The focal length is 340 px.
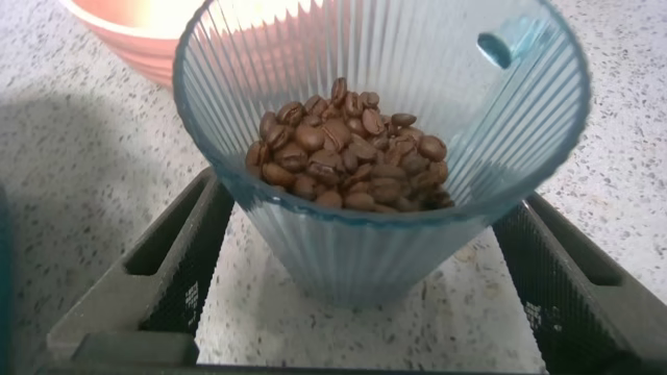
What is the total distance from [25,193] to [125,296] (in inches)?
6.49

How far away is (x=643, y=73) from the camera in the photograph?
0.222 meters

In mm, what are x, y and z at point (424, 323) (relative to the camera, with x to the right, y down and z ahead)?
(40, 57, 144)

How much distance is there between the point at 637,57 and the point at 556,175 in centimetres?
13.1

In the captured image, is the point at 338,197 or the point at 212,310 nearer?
the point at 338,197

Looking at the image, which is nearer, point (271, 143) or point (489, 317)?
point (271, 143)

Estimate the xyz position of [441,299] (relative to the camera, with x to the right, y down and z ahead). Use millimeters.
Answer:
(49, 48, 149)

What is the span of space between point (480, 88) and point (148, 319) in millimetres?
110

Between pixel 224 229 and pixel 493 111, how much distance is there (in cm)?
9.2

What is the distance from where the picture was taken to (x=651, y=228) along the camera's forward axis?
0.165 metres

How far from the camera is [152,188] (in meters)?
0.180

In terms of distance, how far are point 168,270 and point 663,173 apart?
242 millimetres

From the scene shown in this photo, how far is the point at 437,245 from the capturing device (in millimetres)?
68

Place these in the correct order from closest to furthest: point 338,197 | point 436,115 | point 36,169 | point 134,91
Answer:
point 338,197 → point 436,115 → point 36,169 → point 134,91

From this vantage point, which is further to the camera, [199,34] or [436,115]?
[436,115]

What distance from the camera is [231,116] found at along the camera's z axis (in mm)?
102

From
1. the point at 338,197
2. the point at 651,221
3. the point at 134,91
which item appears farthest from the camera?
the point at 134,91

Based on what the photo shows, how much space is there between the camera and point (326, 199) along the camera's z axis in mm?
104

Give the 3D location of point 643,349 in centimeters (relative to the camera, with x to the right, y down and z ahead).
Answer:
(5.9, 3.0, 6.3)

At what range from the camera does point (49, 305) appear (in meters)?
0.149

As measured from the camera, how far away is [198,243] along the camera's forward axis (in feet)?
0.292

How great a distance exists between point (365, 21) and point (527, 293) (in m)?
0.100

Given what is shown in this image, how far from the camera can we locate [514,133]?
0.091 m
